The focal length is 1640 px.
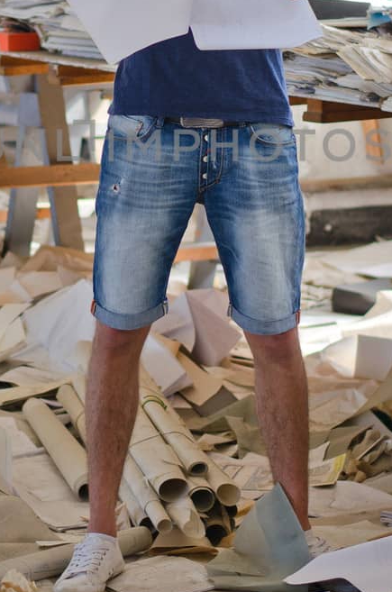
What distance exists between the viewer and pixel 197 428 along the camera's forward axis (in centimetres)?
473

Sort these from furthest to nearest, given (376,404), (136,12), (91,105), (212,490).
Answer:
(91,105), (376,404), (212,490), (136,12)

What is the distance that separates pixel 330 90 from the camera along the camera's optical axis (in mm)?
4362

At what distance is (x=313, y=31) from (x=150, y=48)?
1.12ft

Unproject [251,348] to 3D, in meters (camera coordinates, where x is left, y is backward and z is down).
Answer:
(-0.11, -3.38, 0.11)

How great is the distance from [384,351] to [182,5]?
2.27 metres

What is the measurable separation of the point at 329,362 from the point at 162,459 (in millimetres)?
1490

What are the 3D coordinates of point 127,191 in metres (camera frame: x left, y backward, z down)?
(0.14, -3.29, -0.21)

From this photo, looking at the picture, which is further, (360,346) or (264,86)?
(360,346)

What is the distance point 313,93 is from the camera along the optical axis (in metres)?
4.42

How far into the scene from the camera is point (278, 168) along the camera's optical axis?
3.28m

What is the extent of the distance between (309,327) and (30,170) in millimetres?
1218

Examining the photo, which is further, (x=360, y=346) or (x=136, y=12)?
(x=360, y=346)

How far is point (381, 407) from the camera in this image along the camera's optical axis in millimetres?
4728

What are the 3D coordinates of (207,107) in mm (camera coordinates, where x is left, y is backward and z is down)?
(-23, -3205, -368)

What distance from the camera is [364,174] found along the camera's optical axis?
7.80 metres

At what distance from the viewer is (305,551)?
3.45 meters

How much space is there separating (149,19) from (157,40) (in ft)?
0.14

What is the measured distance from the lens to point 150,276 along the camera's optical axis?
3346mm

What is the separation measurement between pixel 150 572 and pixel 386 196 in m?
4.47

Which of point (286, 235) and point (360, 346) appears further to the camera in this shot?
point (360, 346)

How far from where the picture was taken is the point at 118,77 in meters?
3.33

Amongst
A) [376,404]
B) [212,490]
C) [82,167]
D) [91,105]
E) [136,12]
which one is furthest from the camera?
[91,105]
